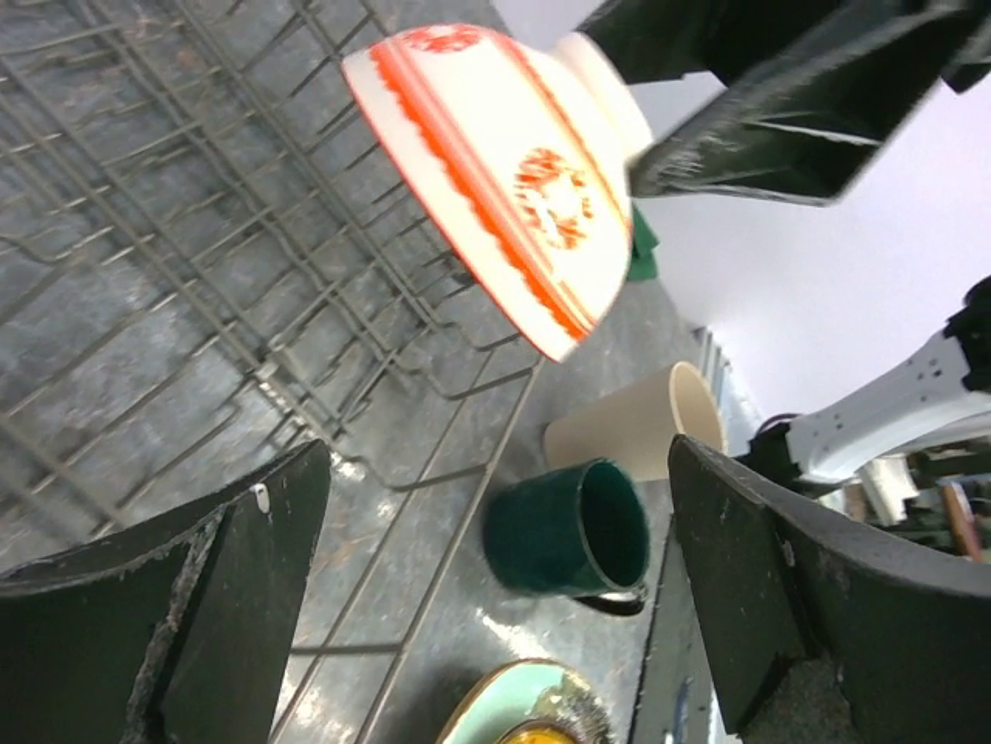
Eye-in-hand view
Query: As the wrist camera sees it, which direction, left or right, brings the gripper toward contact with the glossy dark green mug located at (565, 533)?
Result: right
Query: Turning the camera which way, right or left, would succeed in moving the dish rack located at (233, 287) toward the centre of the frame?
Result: left
